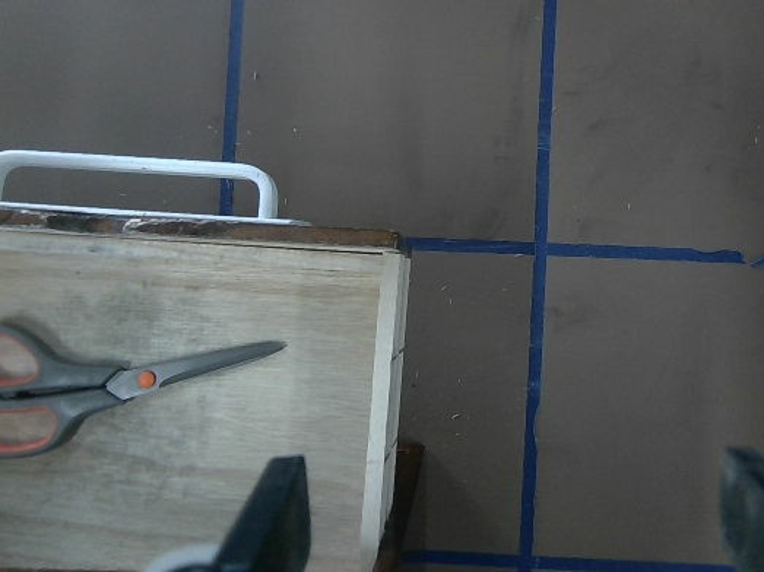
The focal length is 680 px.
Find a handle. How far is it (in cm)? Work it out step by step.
Position in the image: (35, 425)
Edge pixels: (52, 396), (57, 446)
Size in pixels = sqrt((57 - 52)**2 + (446 - 396)**2) = 50 px
Real size ~ 2.9 cm
Depth = focal length * real size / size in pixels = 680 * 2.9 / 50 = 39.4 cm
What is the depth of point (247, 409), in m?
0.400
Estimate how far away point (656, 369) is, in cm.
51.6
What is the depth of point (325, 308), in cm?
40.5
